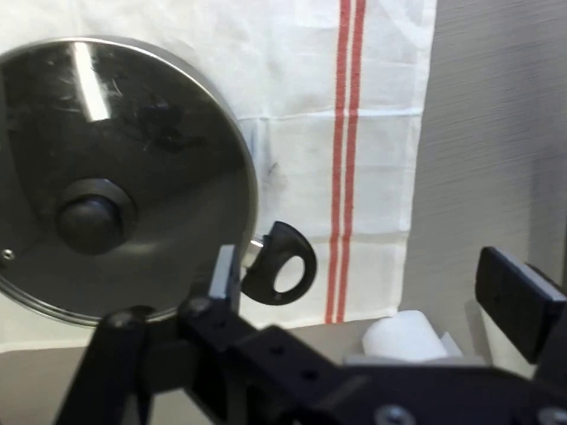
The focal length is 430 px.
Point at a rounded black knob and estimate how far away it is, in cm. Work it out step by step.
Pixel: (89, 222)
Edges: (83, 197), (96, 254)
Size in pixels = √((96 − 83)² + (254 − 197)²) = 58 px
True size ≈ 4.1 cm
Distance = focal length × true size ÷ size in pixels = 430 × 4.1 ÷ 58 = 30.4 cm
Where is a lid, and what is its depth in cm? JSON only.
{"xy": [94, 182], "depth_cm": 31.9}
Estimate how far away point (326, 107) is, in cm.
44.1
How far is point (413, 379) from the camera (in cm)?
9.2
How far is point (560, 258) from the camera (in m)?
0.530
